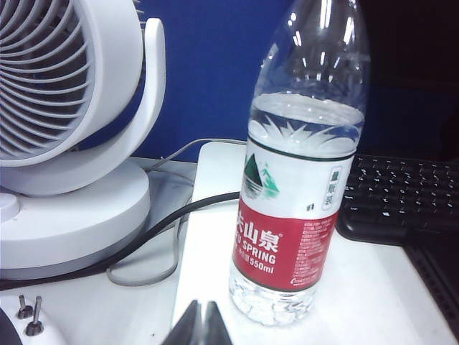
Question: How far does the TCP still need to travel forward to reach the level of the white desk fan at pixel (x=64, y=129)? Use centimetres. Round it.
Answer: approximately 18 centimetres

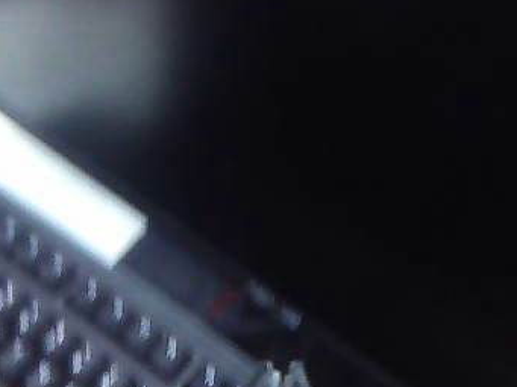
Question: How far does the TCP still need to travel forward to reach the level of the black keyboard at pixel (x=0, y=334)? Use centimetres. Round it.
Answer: approximately 17 centimetres

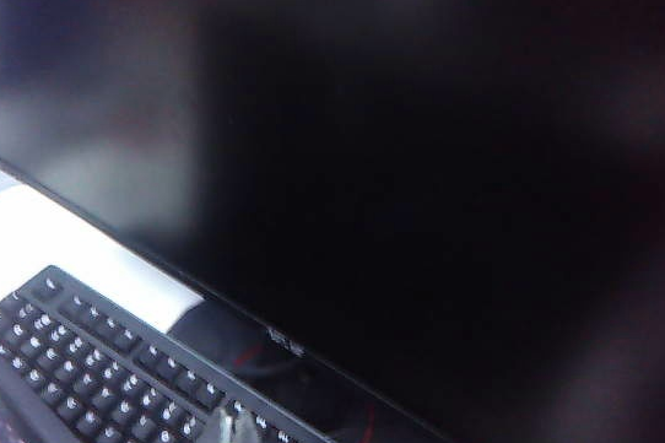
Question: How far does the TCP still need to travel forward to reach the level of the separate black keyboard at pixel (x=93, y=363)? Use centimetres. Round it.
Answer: approximately 23 centimetres

